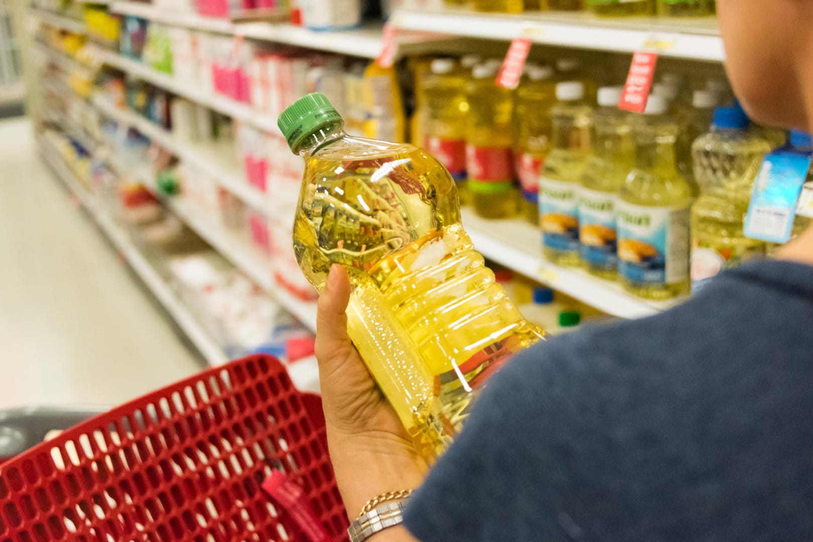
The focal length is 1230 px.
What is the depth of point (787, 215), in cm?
107.0
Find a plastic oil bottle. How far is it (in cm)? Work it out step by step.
Pixel: (400, 271)
Endpoints: (312, 96), (468, 413)
Size in pixels = √((468 - 312)² + (413 - 96)²) = 353 px
Real size ≈ 27.8 cm
Depth = focal length · real size / size in pixels = 1230 · 27.8 / 353 = 96.9 cm
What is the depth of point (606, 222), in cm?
131.2
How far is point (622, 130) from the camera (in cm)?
132.5
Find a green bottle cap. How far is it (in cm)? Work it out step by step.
Pixel: (306, 119)
Endpoints: (283, 135), (329, 102)
Size in pixels = √((329 - 283)² + (135 - 102)²) = 57 px
Real size ≈ 4.4 cm
Depth = focal length · real size / size in pixels = 1230 · 4.4 / 57 = 94.9 cm
